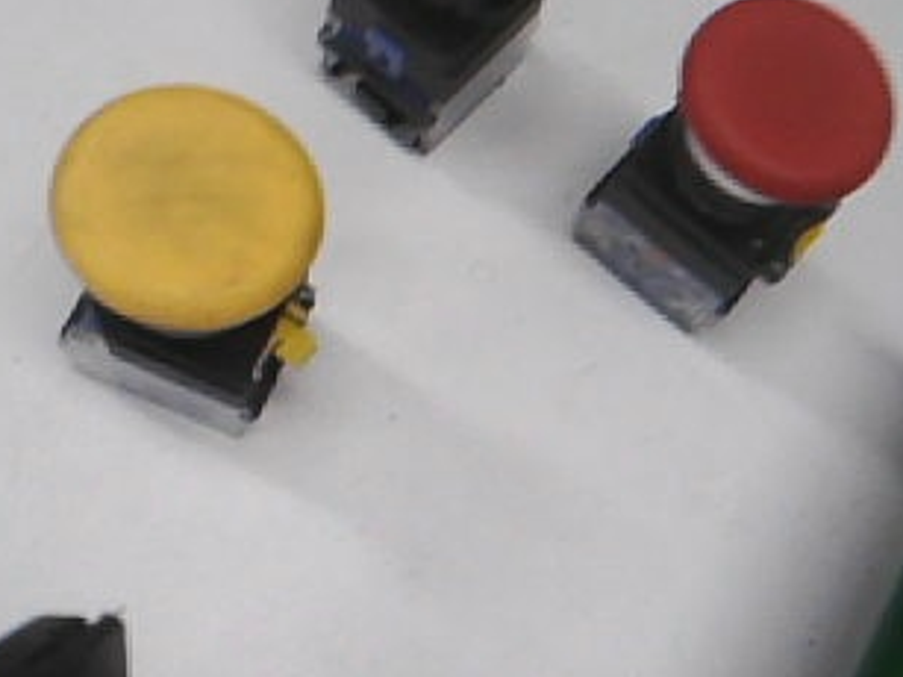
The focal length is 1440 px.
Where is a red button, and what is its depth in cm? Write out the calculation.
Location: (786, 101)
Opposite edges: (710, 19), (870, 179)
Size in pixels = √((870 − 710)² + (179 − 19)²) = 226 px
Actual size ≈ 3.8 cm
Depth = focal length × actual size / size in pixels = 1440 × 3.8 / 226 = 24.2 cm
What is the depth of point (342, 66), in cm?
29.2
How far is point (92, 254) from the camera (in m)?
0.204
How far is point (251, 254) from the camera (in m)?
0.209
